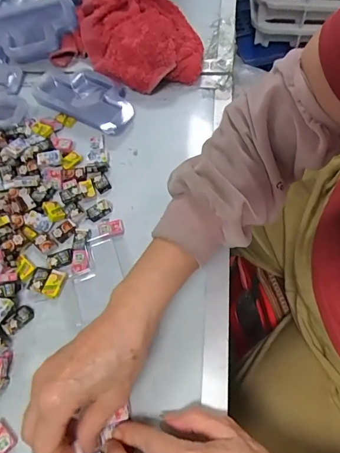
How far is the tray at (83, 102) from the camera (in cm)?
49.5
